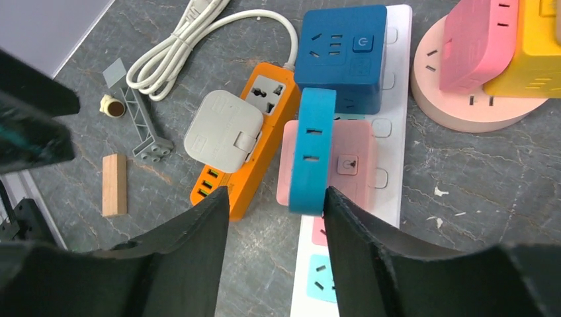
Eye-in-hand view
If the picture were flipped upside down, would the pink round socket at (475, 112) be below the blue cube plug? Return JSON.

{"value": "no"}

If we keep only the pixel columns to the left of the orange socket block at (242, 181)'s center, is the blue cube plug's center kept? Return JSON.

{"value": "no"}

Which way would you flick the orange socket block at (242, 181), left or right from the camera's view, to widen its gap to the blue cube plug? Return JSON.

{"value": "left"}

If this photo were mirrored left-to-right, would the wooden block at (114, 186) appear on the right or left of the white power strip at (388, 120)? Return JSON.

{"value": "right"}

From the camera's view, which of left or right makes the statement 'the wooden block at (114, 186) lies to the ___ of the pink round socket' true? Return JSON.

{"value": "left"}

